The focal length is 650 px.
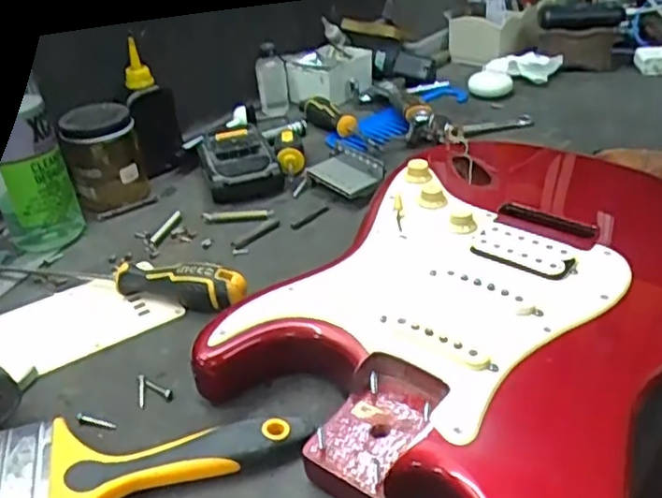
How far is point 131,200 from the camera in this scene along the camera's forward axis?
678mm

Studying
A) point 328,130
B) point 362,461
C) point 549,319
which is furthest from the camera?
point 328,130

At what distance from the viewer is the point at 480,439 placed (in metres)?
0.338

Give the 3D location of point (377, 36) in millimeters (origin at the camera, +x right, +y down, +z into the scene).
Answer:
(71, -324, 994)

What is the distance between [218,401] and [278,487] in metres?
0.077

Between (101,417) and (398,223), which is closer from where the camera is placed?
(101,417)

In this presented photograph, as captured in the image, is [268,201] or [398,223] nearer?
[398,223]

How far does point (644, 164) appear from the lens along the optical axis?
0.563 metres

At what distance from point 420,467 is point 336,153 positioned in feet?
1.353

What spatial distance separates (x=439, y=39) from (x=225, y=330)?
28.93 inches

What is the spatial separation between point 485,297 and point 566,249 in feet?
0.259

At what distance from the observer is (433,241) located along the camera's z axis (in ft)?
1.622

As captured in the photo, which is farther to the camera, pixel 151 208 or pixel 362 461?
pixel 151 208

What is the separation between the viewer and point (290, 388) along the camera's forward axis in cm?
43.5

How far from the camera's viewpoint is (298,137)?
0.772 metres

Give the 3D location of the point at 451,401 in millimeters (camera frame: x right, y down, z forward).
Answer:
(66, 83, 357)

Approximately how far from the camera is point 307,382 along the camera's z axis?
43.8 cm

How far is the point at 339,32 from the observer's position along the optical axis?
98.3cm

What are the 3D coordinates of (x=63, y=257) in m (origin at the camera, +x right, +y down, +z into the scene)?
(-0.246, 0.008, 0.597)

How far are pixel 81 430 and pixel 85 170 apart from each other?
12.28 inches

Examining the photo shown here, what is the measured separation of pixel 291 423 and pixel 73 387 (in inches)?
6.58

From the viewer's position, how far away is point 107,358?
0.479 meters

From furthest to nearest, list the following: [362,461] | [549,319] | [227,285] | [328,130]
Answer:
1. [328,130]
2. [227,285]
3. [549,319]
4. [362,461]
